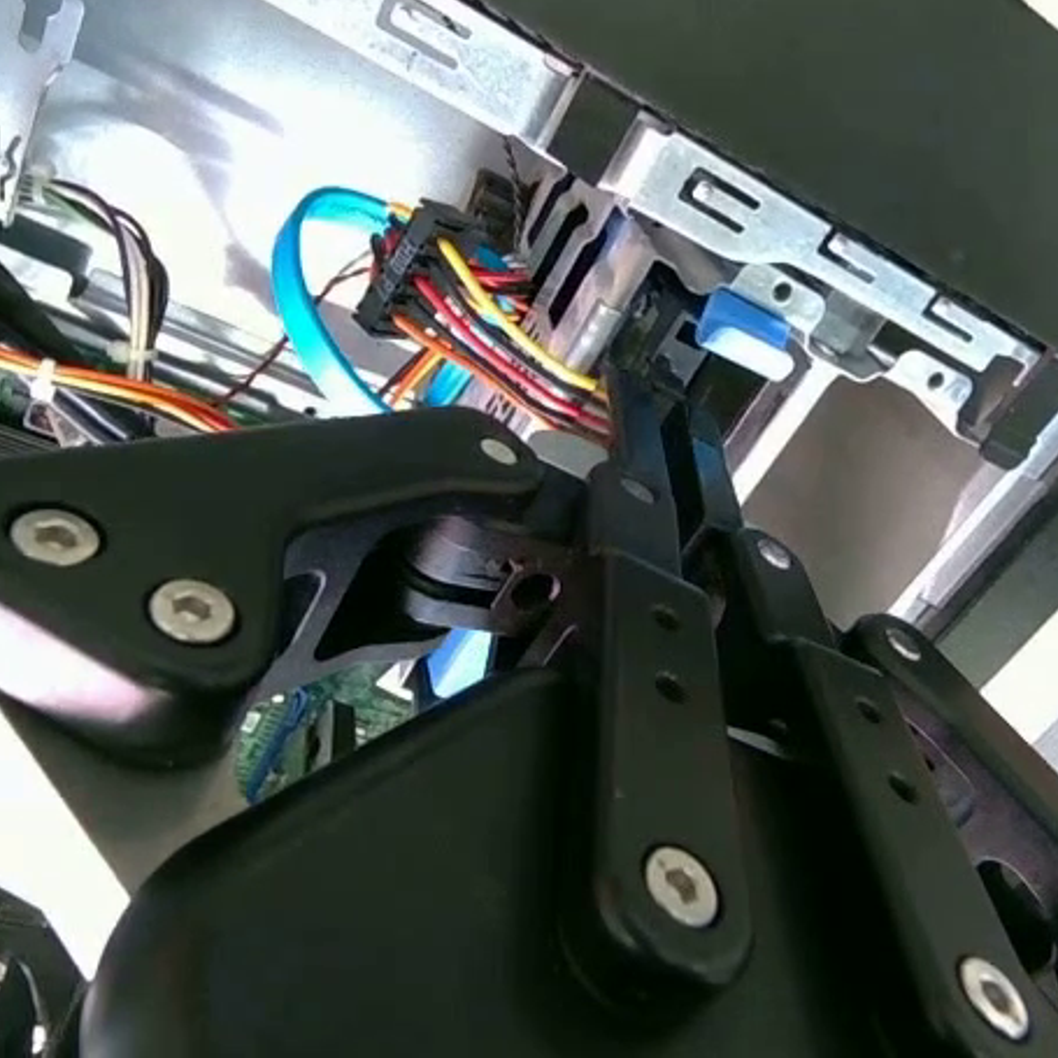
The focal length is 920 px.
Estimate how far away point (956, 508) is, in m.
0.182
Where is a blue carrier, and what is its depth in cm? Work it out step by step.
Position in the image: (740, 326)
Opposite edges: (702, 312), (790, 356)
Size in pixels = √((790 − 702)² + (356 − 312)²) = 98 px
True size ≈ 1.7 cm
Depth = focal length × true size ÷ size in pixels = 920 × 1.7 ÷ 98 = 16.0 cm
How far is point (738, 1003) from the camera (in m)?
0.065
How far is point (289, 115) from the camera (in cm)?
27.5
